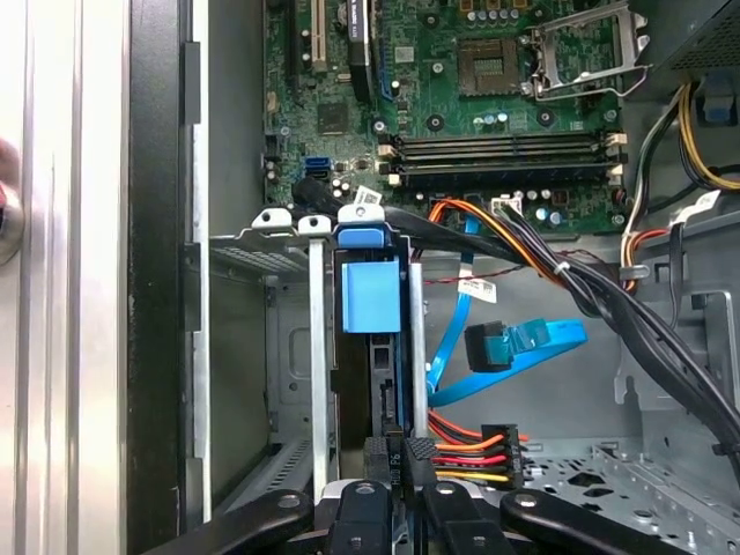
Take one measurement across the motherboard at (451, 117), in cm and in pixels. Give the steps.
Physical span ~ 24.3 cm
Opposite edges: (266, 117), (620, 117)
Span in pixels = 620 - 266 = 354 px
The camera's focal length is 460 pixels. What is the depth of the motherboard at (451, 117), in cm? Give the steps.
Distance from the camera = focal length * physical span / span in pixels = 460 * 24.3 / 354 = 31.6 cm
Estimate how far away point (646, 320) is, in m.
0.225
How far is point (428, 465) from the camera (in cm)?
13.4
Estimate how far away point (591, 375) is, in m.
0.315
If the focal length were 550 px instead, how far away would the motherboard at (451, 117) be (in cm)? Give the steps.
Distance from the camera = focal length * physical span / span in pixels = 550 * 24.3 / 354 = 37.8 cm
